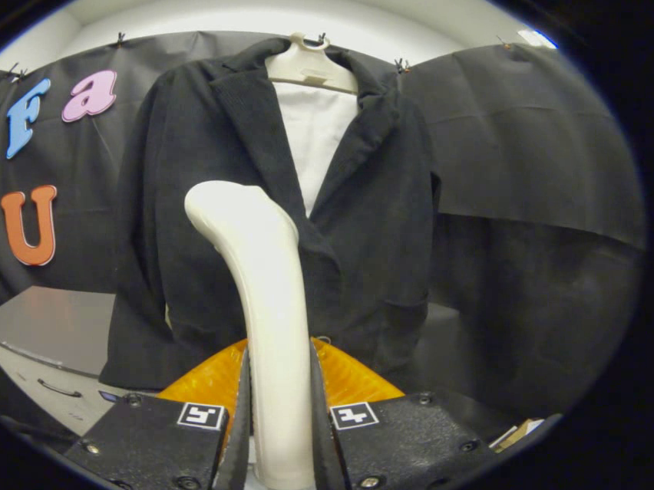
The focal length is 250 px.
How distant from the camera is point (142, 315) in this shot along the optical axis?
248 mm

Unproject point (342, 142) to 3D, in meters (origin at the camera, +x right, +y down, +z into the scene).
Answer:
(0.021, -0.127, 0.248)

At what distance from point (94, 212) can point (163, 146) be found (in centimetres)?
51.8

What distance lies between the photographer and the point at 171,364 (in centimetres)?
23.0

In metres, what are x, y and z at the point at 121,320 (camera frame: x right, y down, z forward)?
(-0.262, 0.119, 0.225)

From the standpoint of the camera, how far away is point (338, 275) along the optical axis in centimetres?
25.9

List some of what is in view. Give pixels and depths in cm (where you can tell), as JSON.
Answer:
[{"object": "dark jacket", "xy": [377, 216], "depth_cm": 28.3}, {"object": "grey cabinet", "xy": [51, 331]}, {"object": "garment steamer", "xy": [265, 300], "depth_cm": 11.1}, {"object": "cream hanger", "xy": [312, 67]}]

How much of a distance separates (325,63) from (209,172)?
10.20 inches

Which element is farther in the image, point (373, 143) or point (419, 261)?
point (419, 261)

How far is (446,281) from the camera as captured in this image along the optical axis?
2.826 feet

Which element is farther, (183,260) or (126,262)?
(126,262)

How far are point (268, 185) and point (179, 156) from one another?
0.096 meters

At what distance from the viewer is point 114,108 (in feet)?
1.241

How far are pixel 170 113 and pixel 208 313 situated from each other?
0.244 m

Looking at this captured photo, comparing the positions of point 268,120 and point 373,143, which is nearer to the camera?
point 268,120

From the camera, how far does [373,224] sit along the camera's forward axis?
0.922ft

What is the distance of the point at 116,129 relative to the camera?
0.405m

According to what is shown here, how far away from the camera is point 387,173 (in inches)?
11.21
